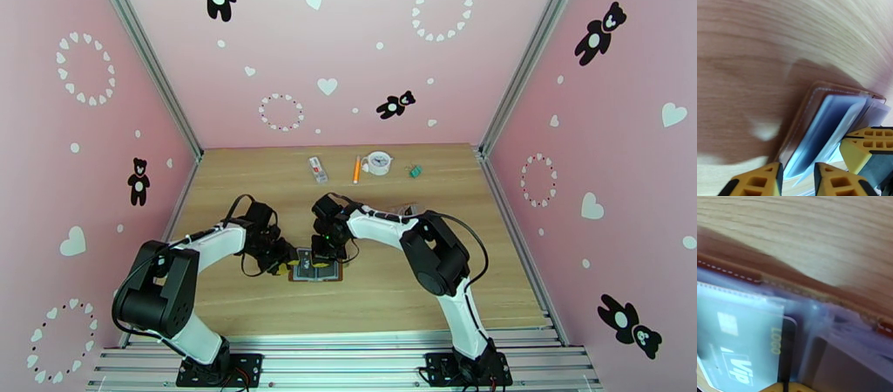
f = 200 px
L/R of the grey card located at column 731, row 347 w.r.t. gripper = left
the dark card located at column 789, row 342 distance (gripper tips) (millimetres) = 36
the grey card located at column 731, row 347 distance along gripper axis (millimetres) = 6
